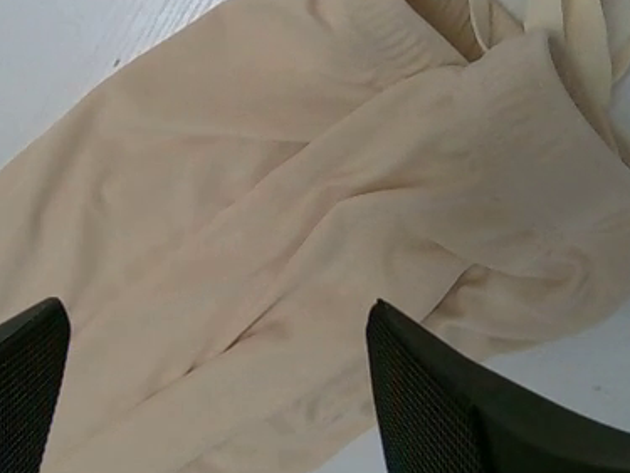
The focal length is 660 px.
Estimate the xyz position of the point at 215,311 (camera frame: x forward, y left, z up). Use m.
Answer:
(0.339, 0.052, -0.039)

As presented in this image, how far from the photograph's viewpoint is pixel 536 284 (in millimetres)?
277

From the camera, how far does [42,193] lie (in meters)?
0.339

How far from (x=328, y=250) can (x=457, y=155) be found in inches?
3.19

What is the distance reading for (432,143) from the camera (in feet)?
0.863

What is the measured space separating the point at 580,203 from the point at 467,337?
0.323 feet

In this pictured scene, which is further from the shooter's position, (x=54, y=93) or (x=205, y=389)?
(x=205, y=389)

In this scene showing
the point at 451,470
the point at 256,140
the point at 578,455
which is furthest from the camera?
the point at 256,140

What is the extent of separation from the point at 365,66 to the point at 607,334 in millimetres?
161

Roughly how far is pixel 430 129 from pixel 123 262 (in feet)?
0.584

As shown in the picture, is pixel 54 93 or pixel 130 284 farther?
pixel 130 284

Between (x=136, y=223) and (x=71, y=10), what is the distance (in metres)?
0.109

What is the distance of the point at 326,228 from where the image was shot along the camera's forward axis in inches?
11.97

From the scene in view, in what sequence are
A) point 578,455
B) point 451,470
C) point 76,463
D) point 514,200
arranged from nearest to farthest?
point 578,455 < point 451,470 < point 514,200 < point 76,463

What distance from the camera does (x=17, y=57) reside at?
12.57 inches

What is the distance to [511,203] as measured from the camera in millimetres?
254

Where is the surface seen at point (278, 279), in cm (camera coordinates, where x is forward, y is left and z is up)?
(32.2, 1.9, -2.1)

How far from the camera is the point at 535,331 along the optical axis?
0.979 feet

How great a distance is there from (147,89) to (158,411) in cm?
18.3

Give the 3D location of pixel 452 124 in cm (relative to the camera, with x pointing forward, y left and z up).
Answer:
(25.0, -5.0, 4.1)

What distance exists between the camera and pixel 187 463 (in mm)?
381

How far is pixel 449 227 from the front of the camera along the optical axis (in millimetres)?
276

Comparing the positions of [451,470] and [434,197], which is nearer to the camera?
[451,470]
